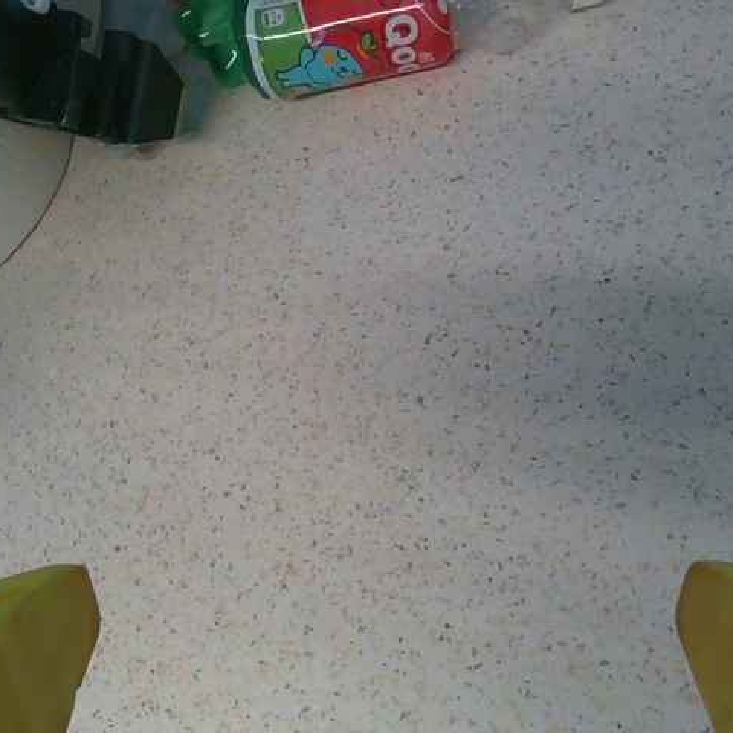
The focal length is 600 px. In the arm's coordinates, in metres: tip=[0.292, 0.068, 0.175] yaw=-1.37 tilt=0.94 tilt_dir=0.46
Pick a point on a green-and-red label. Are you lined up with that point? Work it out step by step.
Green-and-red label: at (310, 46)
Going straight down, the gripper lands at: (527, 627)
Gap right in the image ≈ -0.078 m
Gap up in the image ≈ 0.302 m
Image right, in the arm's axes = (cos(yaw), sin(yaw)) = (cos(-1.37), sin(-1.37)) = (0.199, -0.980)
Image up, in the arm's axes = (-sin(yaw), cos(yaw)) = (0.980, 0.199)
Move = gap right × image right + gap up × image up = -0.078 × (0.199, -0.980) + 0.302 × (0.980, 0.199) = (0.280, 0.137) m
Goal = tip + move = (0.292, 0.068) + (0.280, 0.137) = (0.572, 0.205) m
Length of the move = √(0.280² + 0.137²) = 0.312 m
Lined up (within 0.02 m)? 0.312 ≥ 0.02, so no
